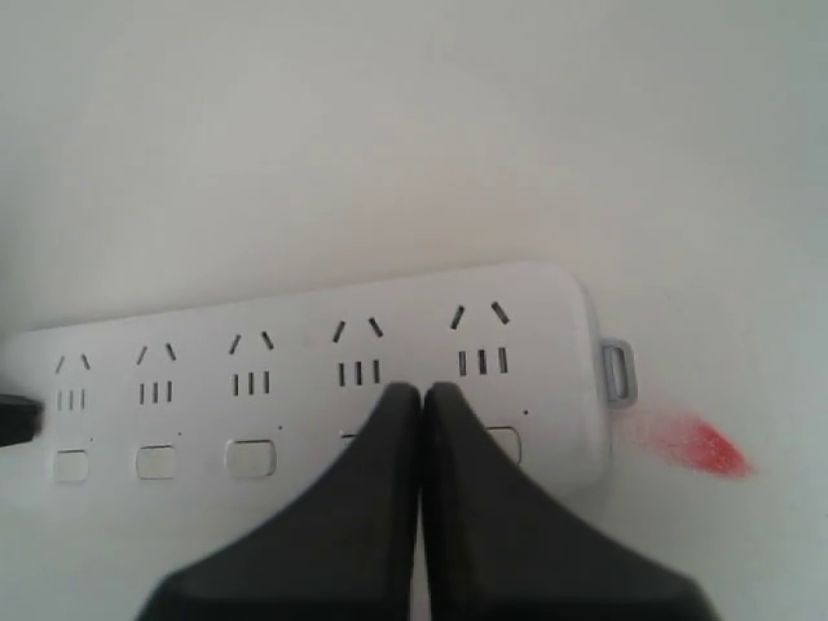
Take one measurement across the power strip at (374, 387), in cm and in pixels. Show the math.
Real size ≈ 22.0 cm
Edge pixels: (46, 405), (631, 373)
Size in the image = √((631 − 46)² + (405 − 373)²) = 586 px
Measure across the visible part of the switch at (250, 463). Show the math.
Real size ≈ 1.2 cm
Edge pixels: (250, 441), (250, 478)
Size in the image = 478 − 441 = 37 px
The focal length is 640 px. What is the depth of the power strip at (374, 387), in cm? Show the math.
Depth = focal length × real size ÷ size in the image = 640 × 22.0 ÷ 586 = 24.0 cm
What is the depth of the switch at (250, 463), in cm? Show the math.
Depth = focal length × real size ÷ size in the image = 640 × 1.2 ÷ 37 = 20.8 cm
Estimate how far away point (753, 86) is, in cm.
19.8
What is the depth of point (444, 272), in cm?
20.2
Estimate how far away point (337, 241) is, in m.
0.24
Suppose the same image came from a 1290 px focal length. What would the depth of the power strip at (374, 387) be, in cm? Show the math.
Depth = focal length × real size ÷ size in the image = 1290 × 22.0 ÷ 586 = 48.4 cm
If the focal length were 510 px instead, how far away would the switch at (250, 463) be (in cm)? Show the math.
Depth = focal length × real size ÷ size in the image = 510 × 1.2 ÷ 37 = 16.5 cm
